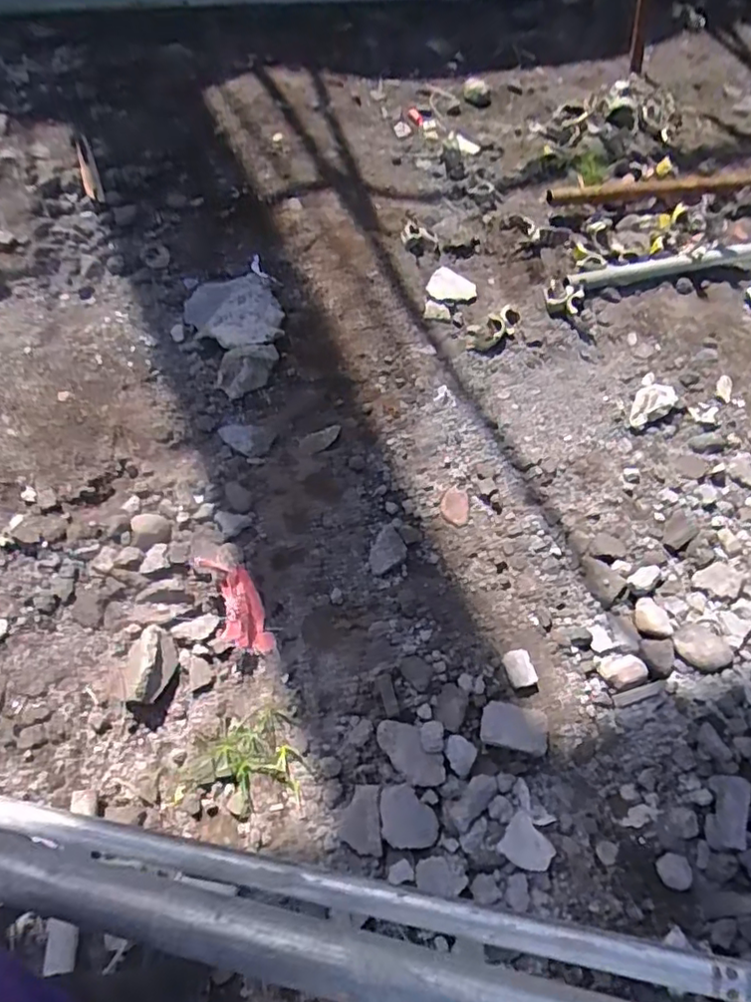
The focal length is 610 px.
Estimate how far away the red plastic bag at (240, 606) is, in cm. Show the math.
Opposite edges: (197, 557), (271, 653)
Actual size ≈ 25.3 cm
Apparent size = √((271 - 197)² + (653 - 557)²) = 121 px
Distance = focal length · actual size / apparent size = 610 · 25.3 / 121 = 127.5 cm
